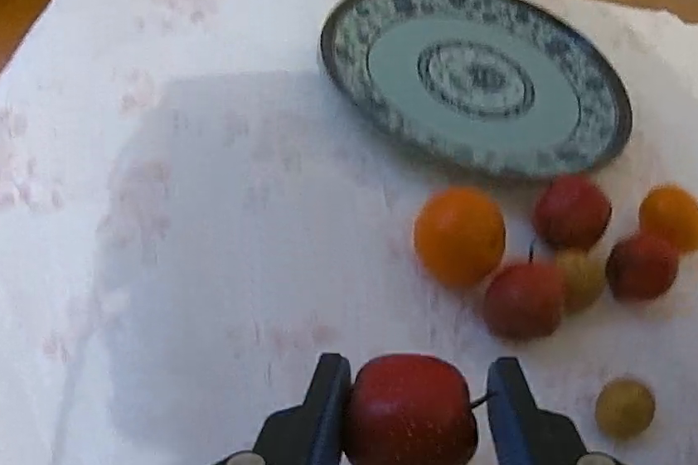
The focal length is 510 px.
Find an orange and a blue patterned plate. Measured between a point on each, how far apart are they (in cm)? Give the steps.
Orange: pixel (460, 224), depth ≈ 18.1 cm
Blue patterned plate: pixel (460, 70), depth ≈ 27.3 cm
Gap in the image plane ≈ 8.9 cm
Depth gap = 27.3 − 18.1 = 9.2 cm
Total distance = √(gap in the image plane² + depth gap²) = √(8.9² + 9.2²) = 12.8 cm
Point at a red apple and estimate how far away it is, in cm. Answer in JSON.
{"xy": [409, 426], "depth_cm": 10.2}
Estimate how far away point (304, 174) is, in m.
0.22
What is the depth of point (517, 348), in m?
0.19
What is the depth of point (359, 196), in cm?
21.5
